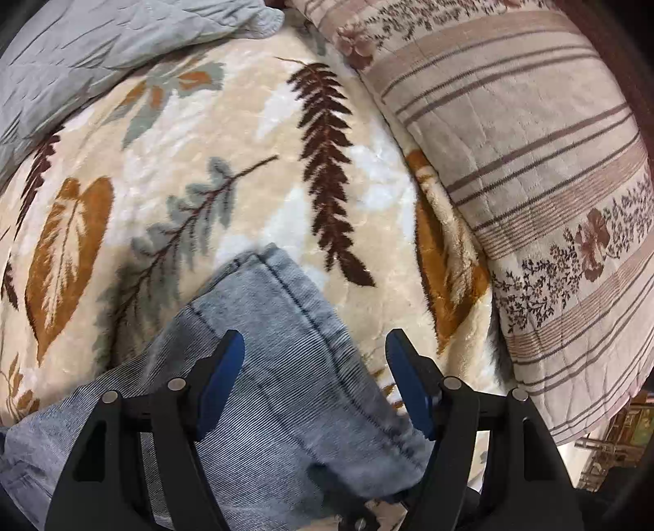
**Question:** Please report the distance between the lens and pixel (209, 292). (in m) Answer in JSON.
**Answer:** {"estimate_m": 0.145}

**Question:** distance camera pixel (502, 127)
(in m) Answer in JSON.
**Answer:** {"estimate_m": 0.128}

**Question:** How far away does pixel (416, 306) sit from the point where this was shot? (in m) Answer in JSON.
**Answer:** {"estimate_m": 0.175}

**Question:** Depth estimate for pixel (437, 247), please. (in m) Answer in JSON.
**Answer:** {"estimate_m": 0.187}

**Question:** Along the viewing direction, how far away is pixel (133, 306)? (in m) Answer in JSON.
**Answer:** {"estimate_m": 0.147}

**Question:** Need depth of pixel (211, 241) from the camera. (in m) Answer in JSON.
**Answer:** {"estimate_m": 0.165}

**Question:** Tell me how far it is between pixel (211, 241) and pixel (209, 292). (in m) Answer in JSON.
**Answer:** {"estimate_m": 0.040}

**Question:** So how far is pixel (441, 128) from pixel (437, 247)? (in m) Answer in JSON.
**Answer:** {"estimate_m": 0.097}

